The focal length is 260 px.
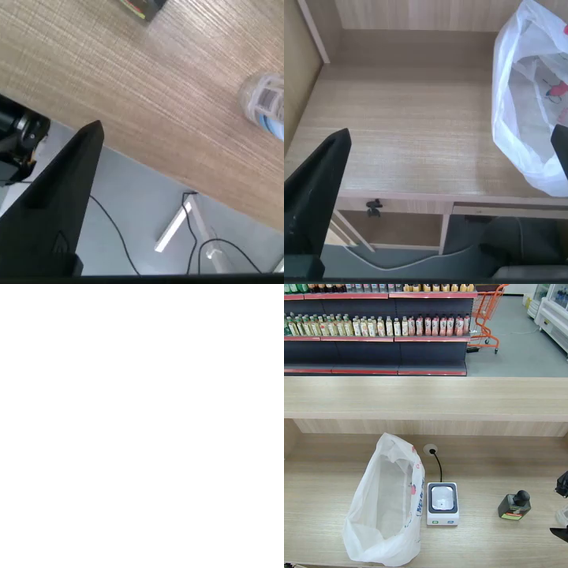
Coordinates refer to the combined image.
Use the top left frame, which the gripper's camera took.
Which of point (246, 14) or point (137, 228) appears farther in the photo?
point (137, 228)

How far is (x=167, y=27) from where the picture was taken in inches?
9.72

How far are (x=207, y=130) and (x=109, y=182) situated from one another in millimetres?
893

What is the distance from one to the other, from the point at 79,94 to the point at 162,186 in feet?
3.087

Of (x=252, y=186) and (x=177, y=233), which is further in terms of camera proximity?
(x=177, y=233)

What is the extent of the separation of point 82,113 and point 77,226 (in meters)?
0.186

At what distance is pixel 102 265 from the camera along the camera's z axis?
1252mm

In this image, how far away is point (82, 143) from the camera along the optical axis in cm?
10.8

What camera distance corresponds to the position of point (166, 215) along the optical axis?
1203 mm

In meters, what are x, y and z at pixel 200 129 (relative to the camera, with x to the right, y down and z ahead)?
(0.066, -0.014, 0.283)

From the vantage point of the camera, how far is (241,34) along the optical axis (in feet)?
0.823

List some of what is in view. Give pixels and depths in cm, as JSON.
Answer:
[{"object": "counter", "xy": [89, 71], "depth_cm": 25.8}]

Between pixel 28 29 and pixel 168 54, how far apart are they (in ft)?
0.413

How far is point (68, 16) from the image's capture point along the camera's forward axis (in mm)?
242

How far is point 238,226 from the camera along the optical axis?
4.163ft

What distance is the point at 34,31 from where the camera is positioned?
0.246 m

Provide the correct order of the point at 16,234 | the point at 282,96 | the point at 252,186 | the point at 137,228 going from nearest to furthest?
1. the point at 16,234
2. the point at 282,96
3. the point at 252,186
4. the point at 137,228

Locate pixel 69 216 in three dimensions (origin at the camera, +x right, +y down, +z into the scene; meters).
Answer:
(-0.024, 0.025, 0.092)
